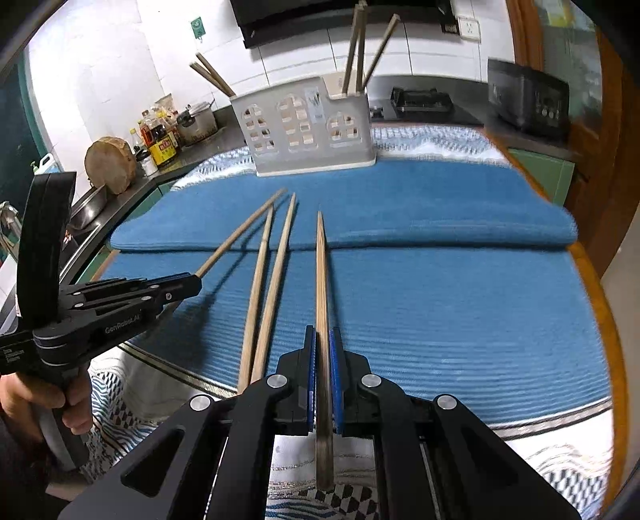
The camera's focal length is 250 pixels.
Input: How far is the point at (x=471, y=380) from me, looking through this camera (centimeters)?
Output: Somewhere near 12 centimeters.
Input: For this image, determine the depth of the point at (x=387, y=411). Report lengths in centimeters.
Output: Roughly 7 centimeters from the viewpoint.
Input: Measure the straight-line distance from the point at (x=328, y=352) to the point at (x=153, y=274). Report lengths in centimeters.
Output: They're about 27 centimeters apart.
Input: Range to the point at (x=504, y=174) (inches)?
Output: It's about 10 inches away.
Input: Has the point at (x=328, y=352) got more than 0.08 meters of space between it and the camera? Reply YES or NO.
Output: YES.
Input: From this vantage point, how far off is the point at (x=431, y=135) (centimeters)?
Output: 37 centimeters.
